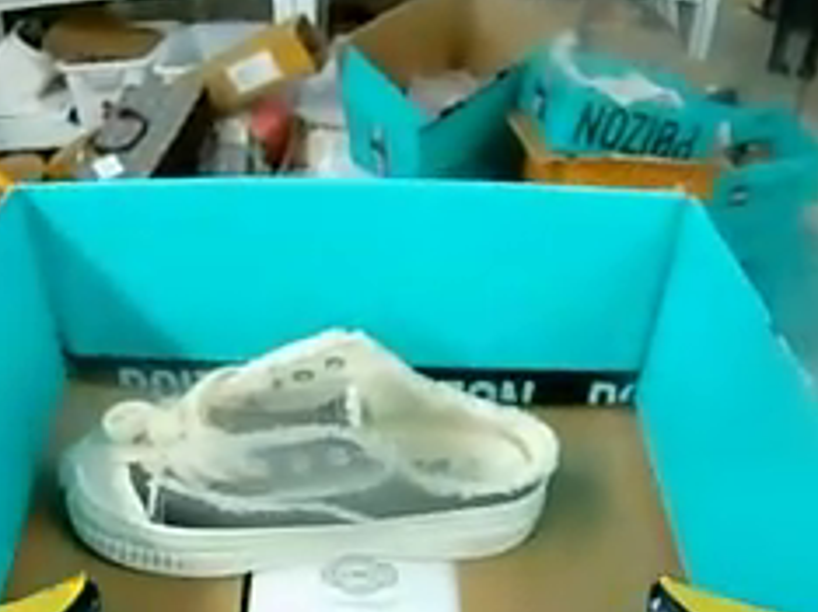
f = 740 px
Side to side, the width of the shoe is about 0.12 metres.
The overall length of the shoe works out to 0.27 metres.
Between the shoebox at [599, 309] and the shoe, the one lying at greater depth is the shoebox.
